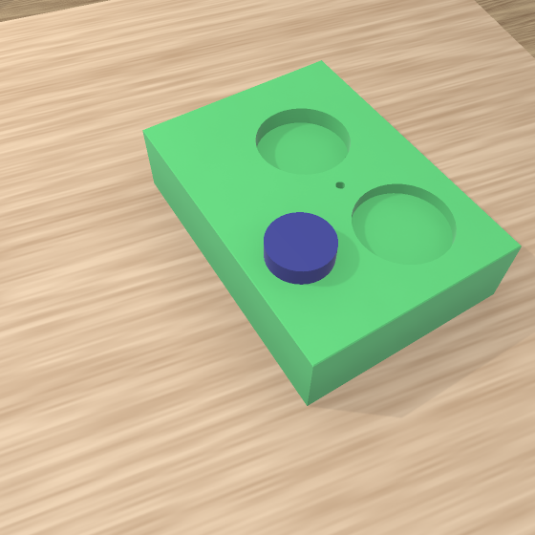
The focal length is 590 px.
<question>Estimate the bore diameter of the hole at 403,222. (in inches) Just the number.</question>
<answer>2</answer>
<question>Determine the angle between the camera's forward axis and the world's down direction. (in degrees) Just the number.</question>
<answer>35</answer>
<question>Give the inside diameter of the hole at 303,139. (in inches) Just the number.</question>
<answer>2</answer>
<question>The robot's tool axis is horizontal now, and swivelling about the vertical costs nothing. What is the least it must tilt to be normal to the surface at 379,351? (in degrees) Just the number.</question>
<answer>0</answer>
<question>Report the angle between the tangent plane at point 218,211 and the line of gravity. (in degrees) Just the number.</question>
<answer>90</answer>
